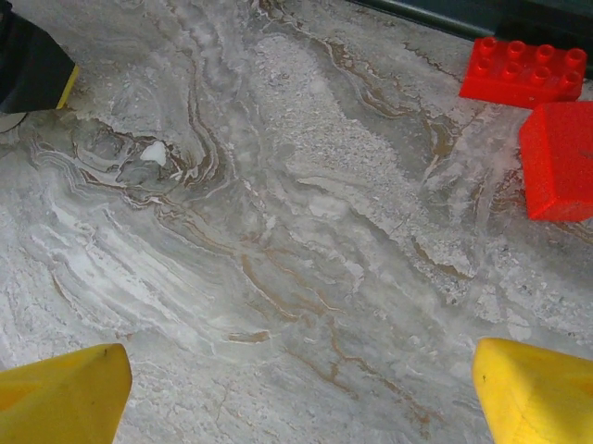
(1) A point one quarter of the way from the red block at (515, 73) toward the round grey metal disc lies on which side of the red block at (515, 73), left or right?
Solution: left
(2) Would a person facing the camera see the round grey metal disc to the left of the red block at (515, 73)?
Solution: no
